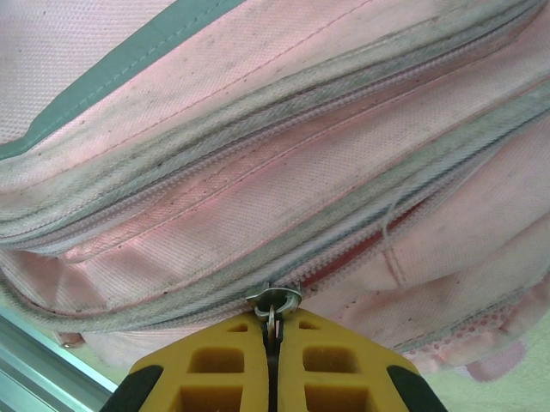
distance from camera to point [148, 238] in centimeters? Round it.
Roughly 14 centimeters

I want the depth gap: how far behind point [212, 333] is point [459, 83] in centimeters? Round it.
Roughly 5 centimeters

What's the depth of point [299, 184] in this frame in centimeters? Round it.
Roughly 13 centimeters

If I'm looking through this camera, how far away is point [288, 318] in centimeters? Round it.
Roughly 8 centimeters

Tell me if point [248, 282] is beyond 30 centimeters from the camera.
Nope

Let me know the depth of point [369, 73]. (Unit: centimeters) Round it.
Roughly 12 centimeters

I'm wondering how far point [369, 73] is from point [248, 282]. (Unit: centimeters) Round it.
Roughly 9 centimeters

What's the distance between point [299, 184] and point [288, 318] in centimeters? Round it.
Roughly 6 centimeters

